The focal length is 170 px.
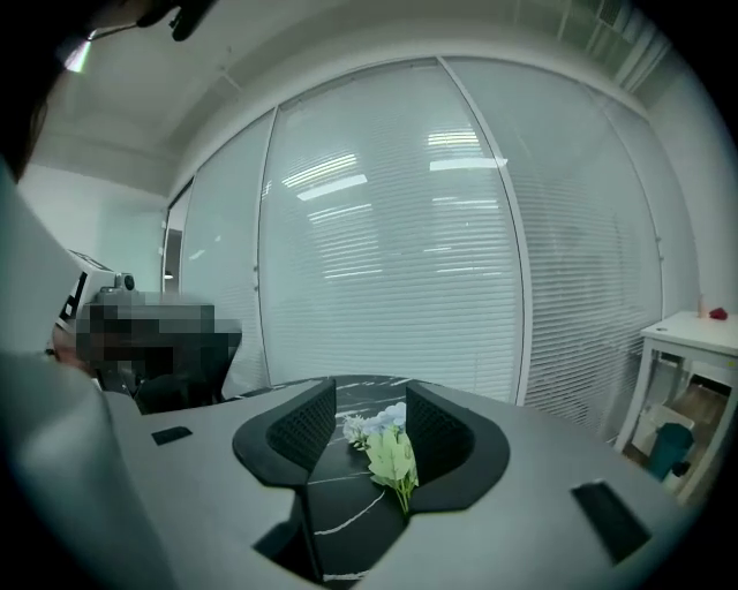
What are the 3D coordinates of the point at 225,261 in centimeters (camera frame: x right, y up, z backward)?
(-81.5, 18.9, -80.2)

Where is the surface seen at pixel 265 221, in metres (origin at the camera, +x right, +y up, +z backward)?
(-0.503, 0.351, -0.727)

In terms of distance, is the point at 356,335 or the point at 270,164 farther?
the point at 270,164

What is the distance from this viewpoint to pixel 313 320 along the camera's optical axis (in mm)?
673

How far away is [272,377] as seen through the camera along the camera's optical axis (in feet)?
2.385

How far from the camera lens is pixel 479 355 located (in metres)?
0.522

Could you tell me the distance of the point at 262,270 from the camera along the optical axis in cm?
72.9

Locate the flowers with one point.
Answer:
[386,444]

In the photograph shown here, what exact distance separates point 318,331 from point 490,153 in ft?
3.158

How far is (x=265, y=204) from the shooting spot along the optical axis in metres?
0.728

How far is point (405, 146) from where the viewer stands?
0.560m

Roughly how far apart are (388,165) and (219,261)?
1.025 meters

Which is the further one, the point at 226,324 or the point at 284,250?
the point at 226,324

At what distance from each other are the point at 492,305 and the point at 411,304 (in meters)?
0.277

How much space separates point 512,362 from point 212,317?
1137 millimetres

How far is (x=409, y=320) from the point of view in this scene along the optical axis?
585 millimetres

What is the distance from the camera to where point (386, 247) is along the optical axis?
599 millimetres

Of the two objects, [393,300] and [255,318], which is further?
[255,318]
